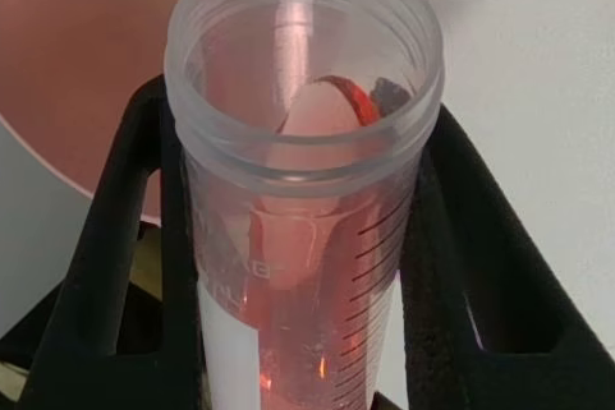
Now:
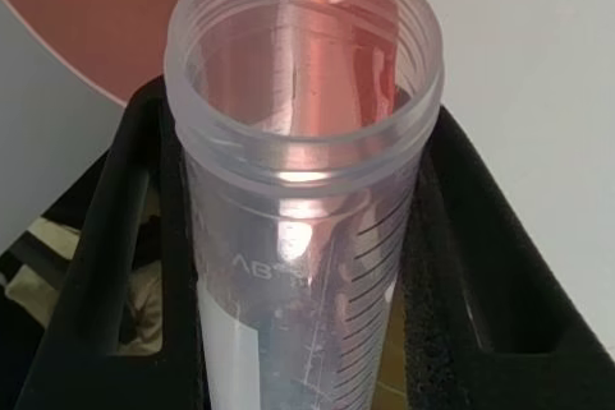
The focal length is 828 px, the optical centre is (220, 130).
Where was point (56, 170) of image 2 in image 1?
[12, 295]
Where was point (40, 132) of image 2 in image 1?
out of view
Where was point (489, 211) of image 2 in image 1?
on the gripper
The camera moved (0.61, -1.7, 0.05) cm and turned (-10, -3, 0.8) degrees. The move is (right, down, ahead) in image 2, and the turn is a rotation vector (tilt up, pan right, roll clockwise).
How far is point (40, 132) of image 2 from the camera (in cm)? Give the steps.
Same point in image 1: out of view, so can't triangulate
Estimated depth ≈ 65.2 cm
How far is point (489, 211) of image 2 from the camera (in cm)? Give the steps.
Same point in image 1: it moves with the camera, so can't triangulate
Estimated depth ≈ 9.6 cm
